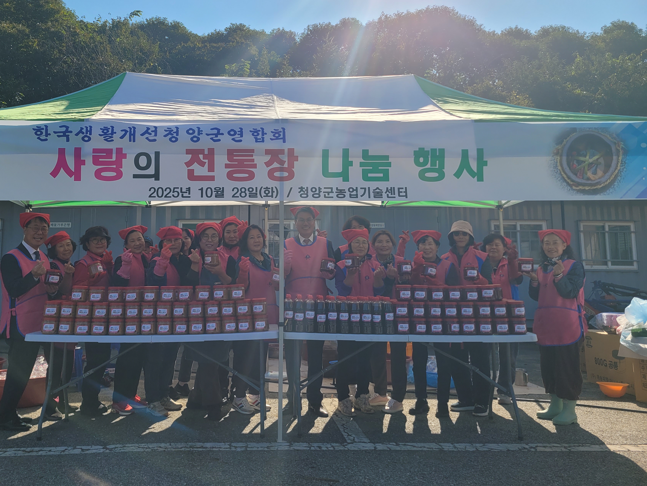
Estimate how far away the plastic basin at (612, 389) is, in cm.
557.7
